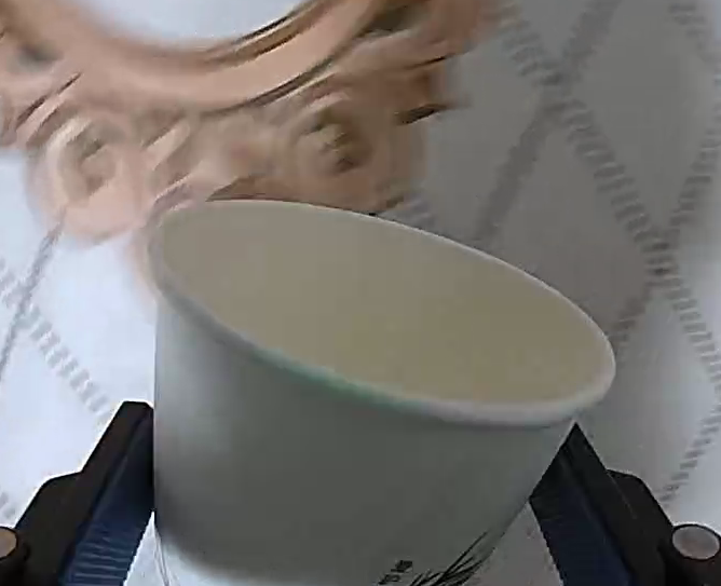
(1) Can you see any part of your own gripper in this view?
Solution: Yes, both fingers.
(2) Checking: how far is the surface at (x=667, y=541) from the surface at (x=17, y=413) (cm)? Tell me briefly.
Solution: 18.9 cm
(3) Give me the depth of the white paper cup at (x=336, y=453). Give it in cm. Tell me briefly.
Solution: 7.7 cm.
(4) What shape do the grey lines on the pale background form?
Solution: The grey lines cross to form diamond shapes.
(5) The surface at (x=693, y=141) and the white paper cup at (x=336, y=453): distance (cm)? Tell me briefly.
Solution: ~18.6 cm
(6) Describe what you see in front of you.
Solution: A white paper cup, tilted with its open rim in view, sits between two dark gripper fingers. Behind it is a pale surface with a grey crisscross pattern. At the upper left is part of an ornate, pinkish-copper object with a curved edge, slightly blurred.
